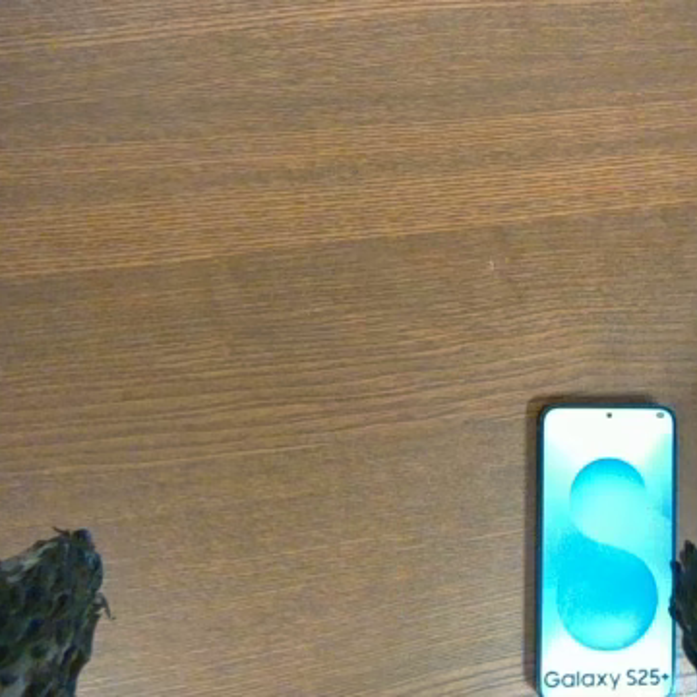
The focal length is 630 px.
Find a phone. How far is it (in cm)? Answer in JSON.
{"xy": [605, 444], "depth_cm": 34.1}
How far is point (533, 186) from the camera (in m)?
0.352
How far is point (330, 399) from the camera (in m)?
0.336
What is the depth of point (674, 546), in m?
0.349
